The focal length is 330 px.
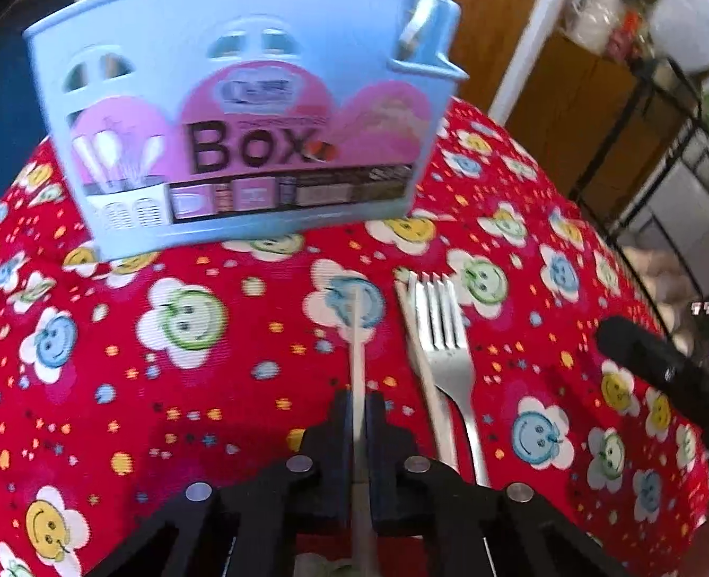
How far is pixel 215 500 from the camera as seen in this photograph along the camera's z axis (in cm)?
5.9

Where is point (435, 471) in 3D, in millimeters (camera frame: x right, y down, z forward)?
(20, 46, 72)

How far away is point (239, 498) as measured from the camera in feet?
0.20

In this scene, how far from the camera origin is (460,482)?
6.7 centimetres

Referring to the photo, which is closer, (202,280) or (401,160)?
(202,280)

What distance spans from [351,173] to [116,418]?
0.15 m

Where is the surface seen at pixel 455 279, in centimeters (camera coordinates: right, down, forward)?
(5.2, -0.5, 16.6)

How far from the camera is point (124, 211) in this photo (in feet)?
0.40

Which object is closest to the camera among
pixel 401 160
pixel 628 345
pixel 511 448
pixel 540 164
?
pixel 628 345

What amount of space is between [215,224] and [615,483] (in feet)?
0.81

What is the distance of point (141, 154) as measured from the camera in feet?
0.34

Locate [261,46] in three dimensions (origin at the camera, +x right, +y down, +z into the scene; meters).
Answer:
(-0.032, -0.084, 0.087)

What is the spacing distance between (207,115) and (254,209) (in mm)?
54

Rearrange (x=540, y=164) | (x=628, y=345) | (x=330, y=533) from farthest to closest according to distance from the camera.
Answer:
(x=540, y=164) > (x=628, y=345) > (x=330, y=533)

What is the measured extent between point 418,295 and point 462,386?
0.05 metres

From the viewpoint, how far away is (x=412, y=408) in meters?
0.13

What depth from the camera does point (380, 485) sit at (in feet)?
0.23

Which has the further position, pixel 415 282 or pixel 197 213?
pixel 415 282

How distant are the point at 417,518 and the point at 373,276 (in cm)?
11.4

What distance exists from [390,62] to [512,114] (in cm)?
125.9

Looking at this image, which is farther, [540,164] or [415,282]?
[540,164]

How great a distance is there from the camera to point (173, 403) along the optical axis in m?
0.11

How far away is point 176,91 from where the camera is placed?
8.9 centimetres
